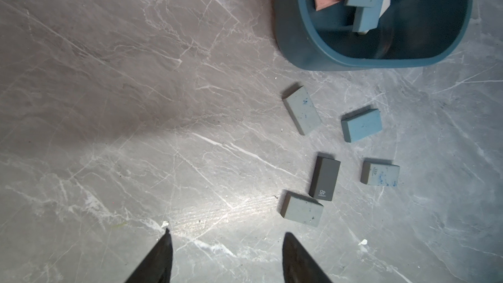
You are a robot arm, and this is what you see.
lateral correction for the grey eraser seen at (x=303, y=208)	right
TCP approach distance the pale rectangular rubber eraser seen at (x=379, y=174) (metres)	0.120
the grey eraser seen at (x=303, y=208) forward distance from tips along the gripper's axis (metres)	0.091
gripper-frame in-plane gripper move to the light blue eraser seen at (x=362, y=125) (metres; use signs: + is left and down)	-0.153, -0.002
